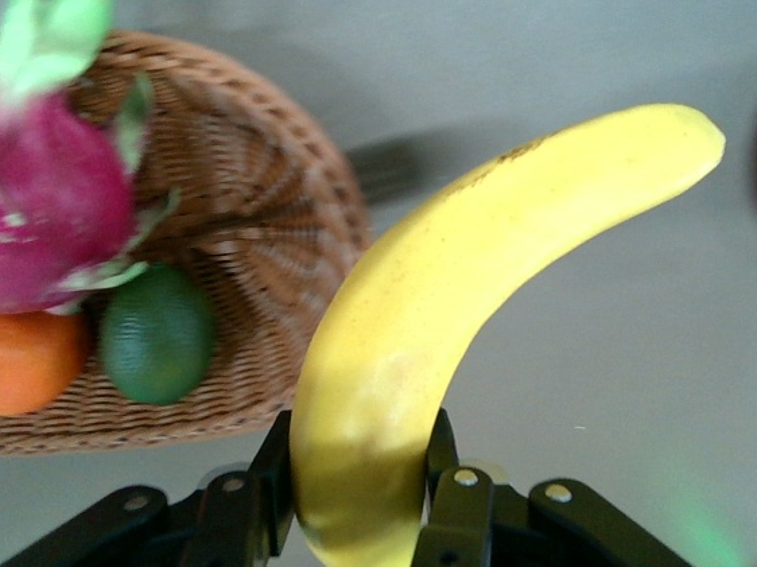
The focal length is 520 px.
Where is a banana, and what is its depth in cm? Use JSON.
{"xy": [403, 318], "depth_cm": 12.6}
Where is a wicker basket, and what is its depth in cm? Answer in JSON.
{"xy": [268, 226], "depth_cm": 32.2}
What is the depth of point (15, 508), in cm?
42.9
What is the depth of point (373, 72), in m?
0.31
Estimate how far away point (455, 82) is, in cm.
31.7
